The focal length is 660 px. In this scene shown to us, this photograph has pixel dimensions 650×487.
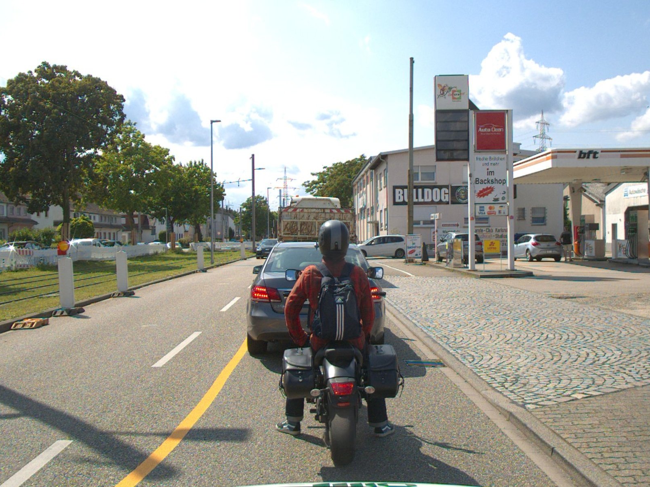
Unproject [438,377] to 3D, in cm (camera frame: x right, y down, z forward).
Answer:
(129, 145, 744)

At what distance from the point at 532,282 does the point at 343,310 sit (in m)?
17.4

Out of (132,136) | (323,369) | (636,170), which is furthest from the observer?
(132,136)

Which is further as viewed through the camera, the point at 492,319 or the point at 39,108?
the point at 39,108

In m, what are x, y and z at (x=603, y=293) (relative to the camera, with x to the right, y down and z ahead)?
(6.86, 1.17, 16.14)

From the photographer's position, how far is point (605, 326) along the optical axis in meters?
10.4

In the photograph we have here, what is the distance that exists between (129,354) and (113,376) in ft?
5.20

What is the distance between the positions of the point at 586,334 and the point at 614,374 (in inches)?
105

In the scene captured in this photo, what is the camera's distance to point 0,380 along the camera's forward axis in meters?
7.53

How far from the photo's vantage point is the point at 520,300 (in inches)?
582

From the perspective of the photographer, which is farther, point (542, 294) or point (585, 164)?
point (585, 164)

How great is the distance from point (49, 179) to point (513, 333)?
33.5 metres

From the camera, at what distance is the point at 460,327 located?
36.1 feet

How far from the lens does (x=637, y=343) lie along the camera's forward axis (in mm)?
8820

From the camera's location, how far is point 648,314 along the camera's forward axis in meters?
11.8

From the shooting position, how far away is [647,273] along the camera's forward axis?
960 inches

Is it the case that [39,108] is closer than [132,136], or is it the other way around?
[39,108]

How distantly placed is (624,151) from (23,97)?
108 feet

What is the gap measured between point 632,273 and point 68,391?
22919 mm

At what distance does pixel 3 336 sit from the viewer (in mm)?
11308

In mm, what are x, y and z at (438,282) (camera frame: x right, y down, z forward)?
(3648, 1204, 21085)

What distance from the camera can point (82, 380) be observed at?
285 inches

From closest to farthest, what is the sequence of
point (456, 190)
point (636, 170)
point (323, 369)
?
point (323, 369), point (636, 170), point (456, 190)
